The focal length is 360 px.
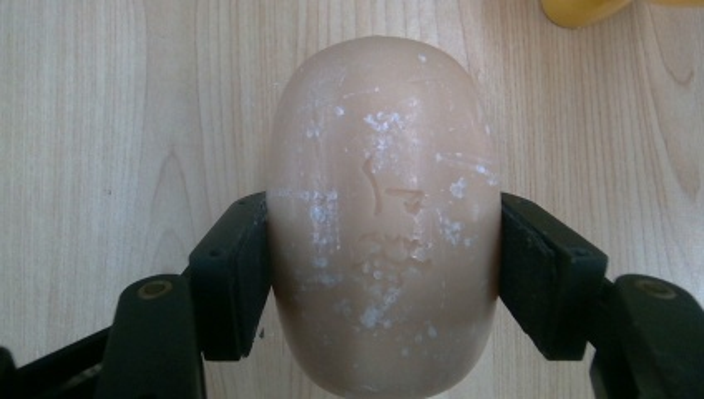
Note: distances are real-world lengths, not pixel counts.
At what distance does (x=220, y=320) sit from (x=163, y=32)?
0.428 ft

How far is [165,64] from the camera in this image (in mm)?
145

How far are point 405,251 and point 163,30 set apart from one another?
139 millimetres

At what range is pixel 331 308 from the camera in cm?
7.4

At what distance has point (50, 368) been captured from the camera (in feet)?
0.19

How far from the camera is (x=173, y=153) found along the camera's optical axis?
14.4cm

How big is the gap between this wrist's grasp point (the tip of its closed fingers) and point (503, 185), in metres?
0.07

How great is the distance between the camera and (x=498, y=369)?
14.8 cm

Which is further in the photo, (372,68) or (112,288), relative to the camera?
(112,288)

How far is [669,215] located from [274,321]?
175 mm

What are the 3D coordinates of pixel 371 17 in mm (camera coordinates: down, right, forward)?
(-77, 8, 152)

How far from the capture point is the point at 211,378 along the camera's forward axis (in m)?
0.14

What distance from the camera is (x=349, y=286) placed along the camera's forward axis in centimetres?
7.3

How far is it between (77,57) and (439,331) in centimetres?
16.8

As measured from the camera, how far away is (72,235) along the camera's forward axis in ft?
0.46

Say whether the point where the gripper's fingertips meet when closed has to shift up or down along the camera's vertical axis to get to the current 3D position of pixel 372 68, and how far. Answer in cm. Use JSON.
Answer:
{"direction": "up", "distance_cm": 3.4}

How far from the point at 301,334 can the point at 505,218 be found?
0.05 metres

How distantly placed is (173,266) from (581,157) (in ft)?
0.58

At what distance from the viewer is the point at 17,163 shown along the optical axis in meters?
0.14

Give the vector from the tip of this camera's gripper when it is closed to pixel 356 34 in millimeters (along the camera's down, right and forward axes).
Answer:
(-76, -7, 39)

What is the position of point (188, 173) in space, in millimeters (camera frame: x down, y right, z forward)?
(-10, -65, 144)

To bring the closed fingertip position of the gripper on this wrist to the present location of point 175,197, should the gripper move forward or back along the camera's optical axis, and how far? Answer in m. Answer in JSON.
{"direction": "forward", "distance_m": 0.031}

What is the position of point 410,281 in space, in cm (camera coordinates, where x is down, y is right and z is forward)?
(1.7, 1.2, 7.2)

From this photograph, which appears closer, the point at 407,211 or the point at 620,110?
the point at 407,211

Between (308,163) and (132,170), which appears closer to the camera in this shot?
(308,163)
